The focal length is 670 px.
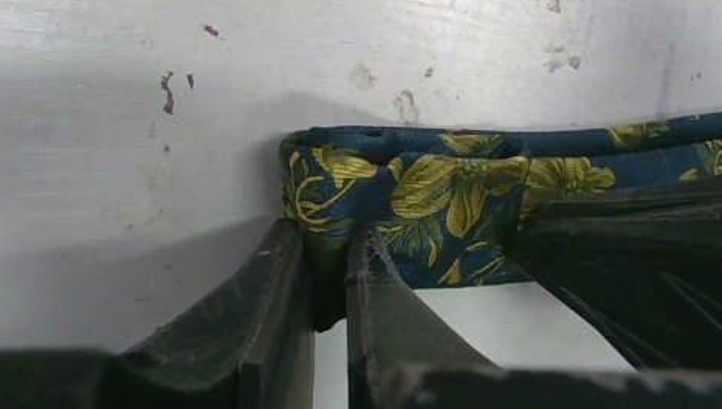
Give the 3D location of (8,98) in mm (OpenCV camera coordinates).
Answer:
(-66, -20, 123)

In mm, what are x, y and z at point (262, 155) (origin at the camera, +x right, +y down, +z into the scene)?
(-23, -11, 154)

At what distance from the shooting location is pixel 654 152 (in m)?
0.208

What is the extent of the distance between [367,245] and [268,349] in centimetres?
4.6

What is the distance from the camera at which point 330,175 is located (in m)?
0.135

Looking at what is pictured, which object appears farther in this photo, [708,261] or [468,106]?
[468,106]

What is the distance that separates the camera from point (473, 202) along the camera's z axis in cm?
16.4

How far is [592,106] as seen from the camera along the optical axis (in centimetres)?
21.2

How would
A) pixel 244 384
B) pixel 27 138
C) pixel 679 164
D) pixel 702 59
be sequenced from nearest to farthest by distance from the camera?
pixel 244 384, pixel 27 138, pixel 679 164, pixel 702 59

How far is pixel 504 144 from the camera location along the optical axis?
18.1cm

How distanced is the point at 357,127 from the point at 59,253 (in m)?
0.070

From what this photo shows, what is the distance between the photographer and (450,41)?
0.579 feet

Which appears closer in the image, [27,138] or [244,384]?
[244,384]

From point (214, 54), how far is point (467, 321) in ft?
0.355

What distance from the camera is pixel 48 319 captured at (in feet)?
0.445

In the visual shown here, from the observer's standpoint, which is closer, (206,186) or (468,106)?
(206,186)

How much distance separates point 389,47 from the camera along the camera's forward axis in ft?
0.547

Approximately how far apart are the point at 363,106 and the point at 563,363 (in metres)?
0.120

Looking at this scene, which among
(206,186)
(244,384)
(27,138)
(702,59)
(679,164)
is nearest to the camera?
(244,384)

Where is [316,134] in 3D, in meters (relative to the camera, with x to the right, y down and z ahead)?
(-0.010, -0.016, 0.149)

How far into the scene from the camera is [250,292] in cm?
10.0

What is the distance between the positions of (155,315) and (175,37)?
6.0 cm

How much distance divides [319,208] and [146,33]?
0.165ft
